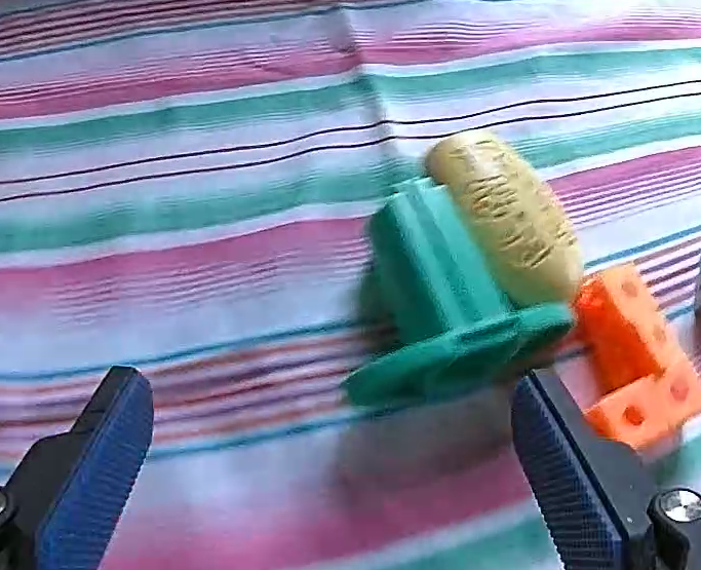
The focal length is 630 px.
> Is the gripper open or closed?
It is open.
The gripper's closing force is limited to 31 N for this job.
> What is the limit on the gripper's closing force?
31 N
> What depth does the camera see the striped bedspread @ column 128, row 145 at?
22.5 centimeters
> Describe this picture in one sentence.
A two-fingered gripper is over a striped cloth on which lie a green plastic object, a yellowish rounded bar and an orange piece with round marks.
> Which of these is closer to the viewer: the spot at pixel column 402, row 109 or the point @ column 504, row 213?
the point @ column 504, row 213
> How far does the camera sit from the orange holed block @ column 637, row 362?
19.5 centimeters
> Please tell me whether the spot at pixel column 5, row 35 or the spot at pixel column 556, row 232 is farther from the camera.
the spot at pixel column 5, row 35
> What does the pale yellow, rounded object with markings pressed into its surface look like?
A bar of soap
